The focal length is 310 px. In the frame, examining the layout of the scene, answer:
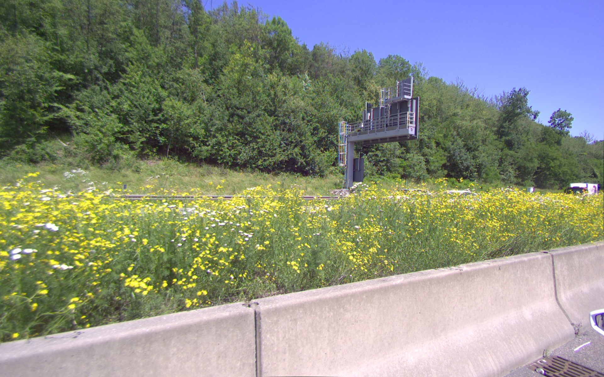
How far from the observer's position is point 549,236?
3.76m

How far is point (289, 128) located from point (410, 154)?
73.9ft

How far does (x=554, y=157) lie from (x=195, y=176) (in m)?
80.4

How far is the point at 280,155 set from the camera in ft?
107

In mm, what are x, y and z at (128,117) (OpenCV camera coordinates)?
(-15057, -6042, 26455)

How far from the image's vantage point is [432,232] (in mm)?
3260

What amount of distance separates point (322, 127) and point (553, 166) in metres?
59.9

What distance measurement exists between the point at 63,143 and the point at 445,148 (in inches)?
2044

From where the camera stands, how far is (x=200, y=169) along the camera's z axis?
2858cm

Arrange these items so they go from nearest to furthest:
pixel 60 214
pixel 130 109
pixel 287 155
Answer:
pixel 60 214
pixel 130 109
pixel 287 155

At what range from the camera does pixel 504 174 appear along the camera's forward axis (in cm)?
6268

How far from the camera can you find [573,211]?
4784 mm

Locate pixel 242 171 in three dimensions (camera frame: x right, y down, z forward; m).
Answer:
(-6.54, -1.96, 32.50)

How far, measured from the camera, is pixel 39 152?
22.5 meters

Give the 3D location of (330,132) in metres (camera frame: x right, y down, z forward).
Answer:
(3.52, -7.48, 41.46)

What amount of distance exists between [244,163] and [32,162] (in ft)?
58.7

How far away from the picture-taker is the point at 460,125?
55.4 metres

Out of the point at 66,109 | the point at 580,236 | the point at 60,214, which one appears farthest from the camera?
the point at 66,109

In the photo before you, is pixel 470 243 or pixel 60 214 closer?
pixel 60 214

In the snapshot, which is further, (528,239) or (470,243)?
(528,239)

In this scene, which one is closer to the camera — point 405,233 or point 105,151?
point 405,233

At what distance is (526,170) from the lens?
6656 centimetres

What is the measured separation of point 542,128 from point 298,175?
235 ft
